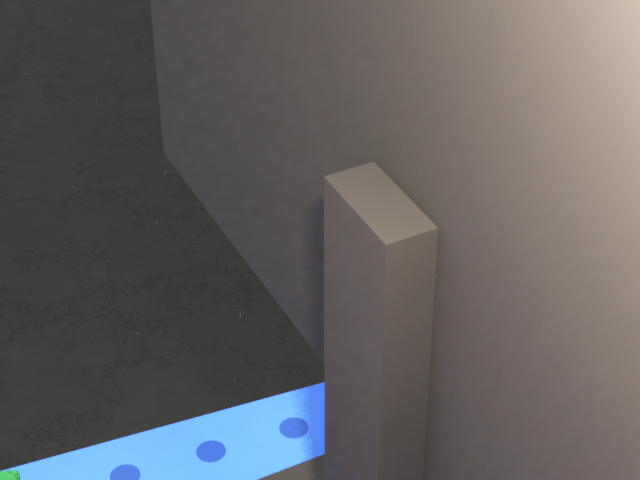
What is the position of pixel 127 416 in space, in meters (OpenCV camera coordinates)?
(-0.255, 0.234, 1.818)

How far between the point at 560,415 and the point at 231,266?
155.9 centimetres

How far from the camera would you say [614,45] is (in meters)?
0.43

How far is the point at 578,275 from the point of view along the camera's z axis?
484 millimetres

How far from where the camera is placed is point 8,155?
230.5cm

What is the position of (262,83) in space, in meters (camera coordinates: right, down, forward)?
(-0.030, -0.081, 0.709)

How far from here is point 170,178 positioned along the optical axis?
225.0 cm

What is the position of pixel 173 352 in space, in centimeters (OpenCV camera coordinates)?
(-20.4, 15.7, 191.6)

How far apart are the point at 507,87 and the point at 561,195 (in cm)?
4.4

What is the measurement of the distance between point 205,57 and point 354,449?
0.25 meters

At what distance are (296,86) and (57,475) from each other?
0.31 m

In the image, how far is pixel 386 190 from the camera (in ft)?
1.94

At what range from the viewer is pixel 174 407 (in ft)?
6.01

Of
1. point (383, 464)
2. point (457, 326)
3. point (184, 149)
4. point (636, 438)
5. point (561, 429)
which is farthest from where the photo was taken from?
point (184, 149)

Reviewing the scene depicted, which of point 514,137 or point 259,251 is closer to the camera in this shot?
point 514,137

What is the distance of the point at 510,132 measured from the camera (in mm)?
498

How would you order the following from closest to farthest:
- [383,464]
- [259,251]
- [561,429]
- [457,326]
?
[561,429]
[457,326]
[383,464]
[259,251]

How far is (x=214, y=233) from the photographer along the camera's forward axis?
2.13 m

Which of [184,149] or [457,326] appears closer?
[457,326]

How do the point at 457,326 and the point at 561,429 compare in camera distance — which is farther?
the point at 457,326

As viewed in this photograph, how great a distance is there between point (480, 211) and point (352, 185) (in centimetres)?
7.7

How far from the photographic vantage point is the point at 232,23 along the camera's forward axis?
0.72 meters
